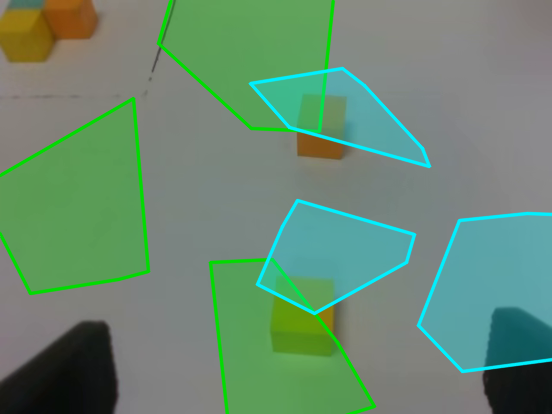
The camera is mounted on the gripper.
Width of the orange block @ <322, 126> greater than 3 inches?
no

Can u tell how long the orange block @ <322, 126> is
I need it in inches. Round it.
2

